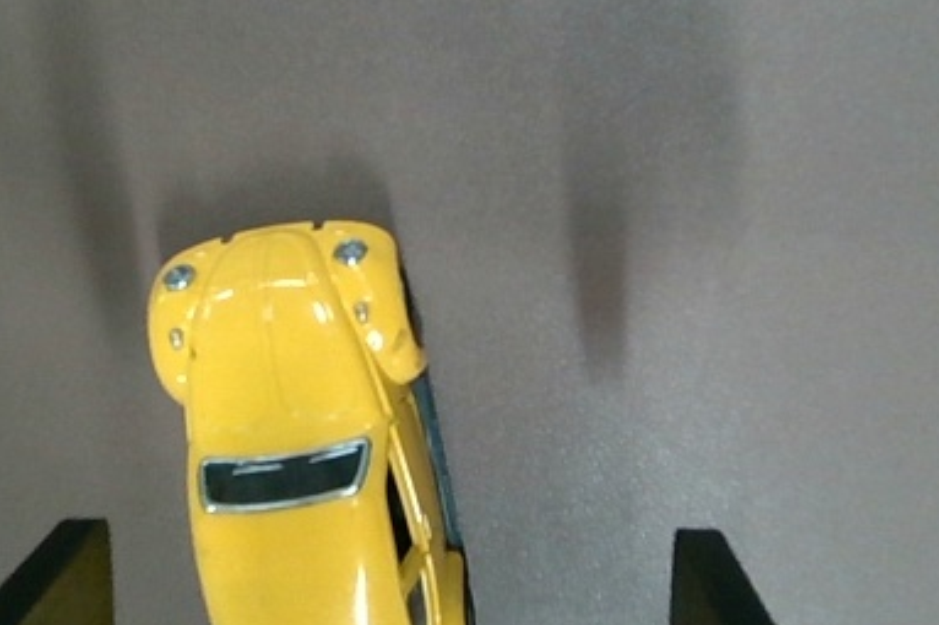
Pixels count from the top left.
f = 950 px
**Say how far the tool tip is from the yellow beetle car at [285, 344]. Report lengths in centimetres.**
roughly 4.5 cm

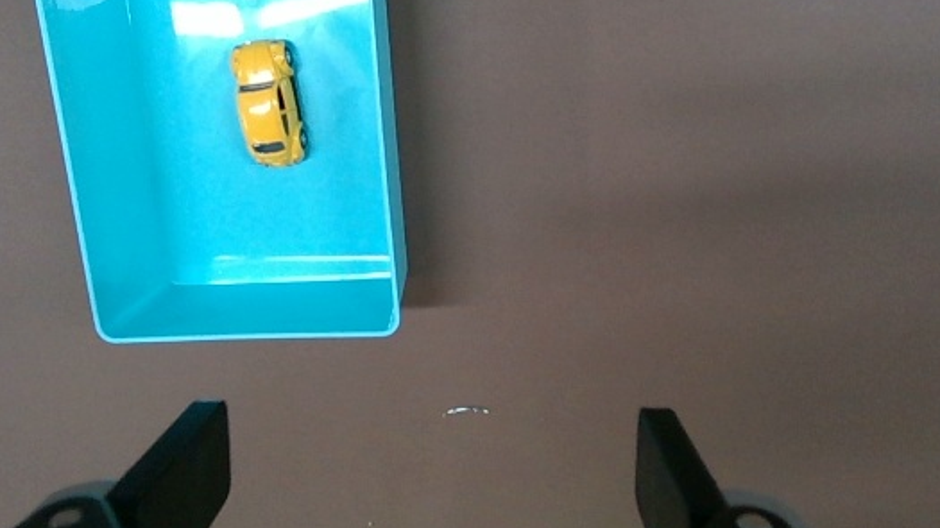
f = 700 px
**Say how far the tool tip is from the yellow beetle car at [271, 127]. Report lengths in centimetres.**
roughly 43.8 cm

